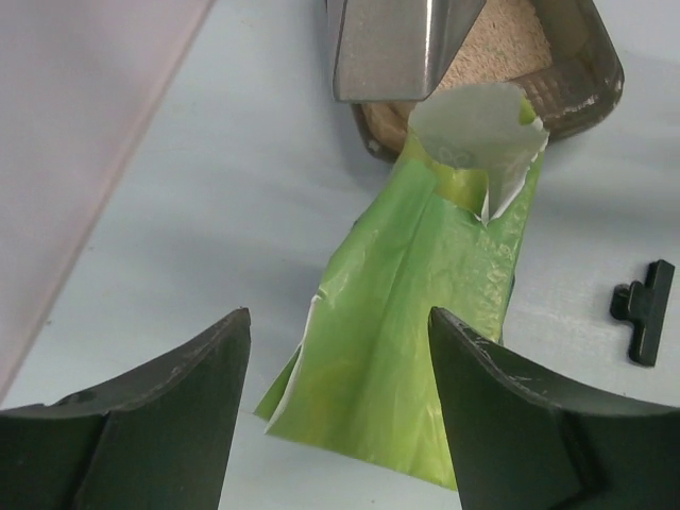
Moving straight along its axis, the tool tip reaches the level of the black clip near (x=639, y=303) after 0.123m.
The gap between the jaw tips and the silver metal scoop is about 0.097m.
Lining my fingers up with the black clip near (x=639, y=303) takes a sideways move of 0.270m to the right.
